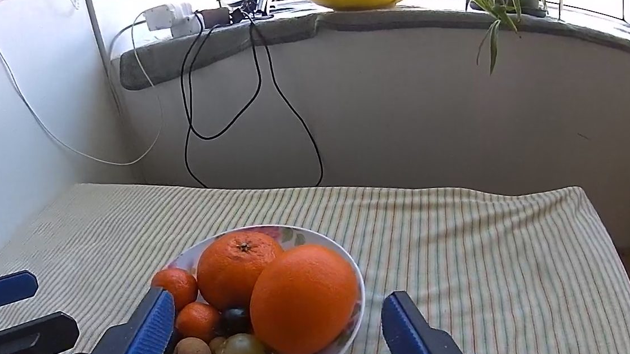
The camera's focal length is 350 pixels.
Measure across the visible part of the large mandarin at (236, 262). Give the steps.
Actual span: about 7.0 cm
Opposite edges: (209, 304), (258, 230)
Apparent span = sqrt((258 - 209)^2 + (304 - 230)^2) = 89 px
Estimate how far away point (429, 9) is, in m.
0.417
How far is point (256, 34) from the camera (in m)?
0.515
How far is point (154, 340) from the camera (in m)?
0.095
